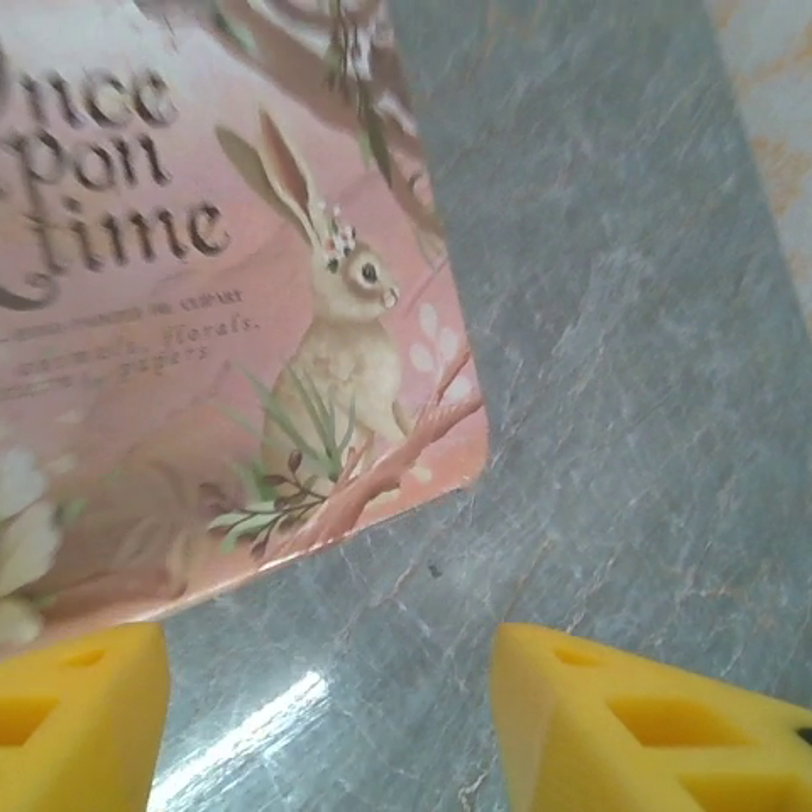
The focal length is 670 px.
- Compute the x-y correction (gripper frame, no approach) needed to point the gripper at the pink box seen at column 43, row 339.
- 2.1 inches to the left; 1.2 inches up
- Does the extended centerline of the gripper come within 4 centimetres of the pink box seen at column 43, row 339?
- No
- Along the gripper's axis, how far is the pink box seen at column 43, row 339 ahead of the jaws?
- Roughly 1.8 inches
